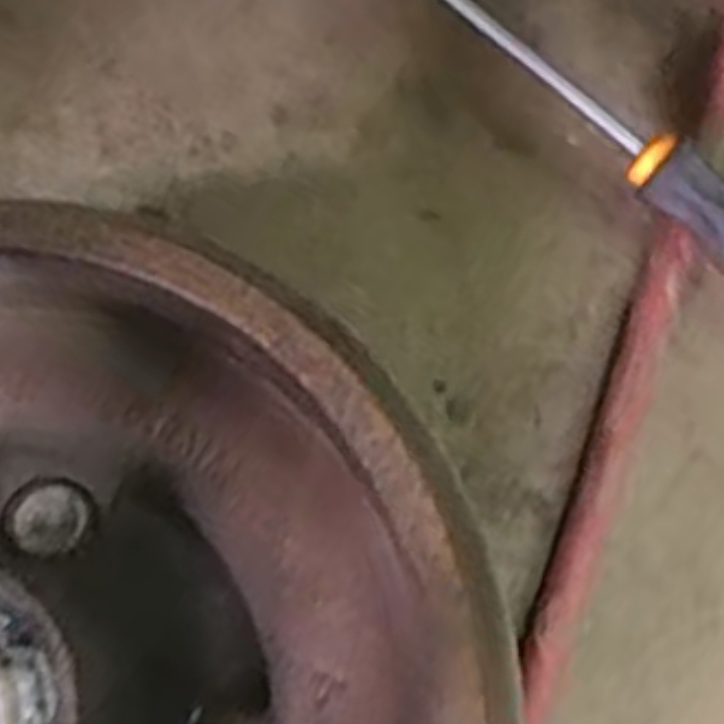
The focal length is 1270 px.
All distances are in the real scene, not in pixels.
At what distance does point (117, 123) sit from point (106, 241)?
12.3 cm

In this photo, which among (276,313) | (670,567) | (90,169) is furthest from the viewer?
(90,169)

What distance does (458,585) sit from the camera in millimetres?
260

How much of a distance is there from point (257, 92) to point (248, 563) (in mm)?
163

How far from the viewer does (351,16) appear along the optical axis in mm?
409

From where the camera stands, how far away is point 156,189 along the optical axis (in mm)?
388

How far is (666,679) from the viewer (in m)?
0.346

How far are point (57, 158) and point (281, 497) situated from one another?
14.7 centimetres

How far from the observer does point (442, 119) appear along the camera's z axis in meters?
0.396

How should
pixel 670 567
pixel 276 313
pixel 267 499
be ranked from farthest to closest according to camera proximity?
pixel 670 567
pixel 267 499
pixel 276 313

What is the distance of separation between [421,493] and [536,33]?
20.4 cm

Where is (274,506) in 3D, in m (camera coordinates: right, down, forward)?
(-0.021, 0.034, 0.308)

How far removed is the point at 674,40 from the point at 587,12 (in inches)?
1.19

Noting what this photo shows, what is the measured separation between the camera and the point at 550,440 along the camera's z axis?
14.31 inches

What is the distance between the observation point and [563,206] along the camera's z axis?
0.388 meters

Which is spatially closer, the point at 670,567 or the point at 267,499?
the point at 267,499

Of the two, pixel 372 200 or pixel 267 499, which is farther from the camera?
pixel 372 200

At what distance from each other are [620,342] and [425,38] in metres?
0.119

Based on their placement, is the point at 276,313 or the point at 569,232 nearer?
the point at 276,313

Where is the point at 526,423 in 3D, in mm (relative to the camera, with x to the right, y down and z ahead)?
(47, 17, 365)

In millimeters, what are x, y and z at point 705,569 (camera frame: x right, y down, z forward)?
(95, 57, 353)

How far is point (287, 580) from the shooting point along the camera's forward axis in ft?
0.998

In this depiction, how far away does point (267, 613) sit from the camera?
30.4cm
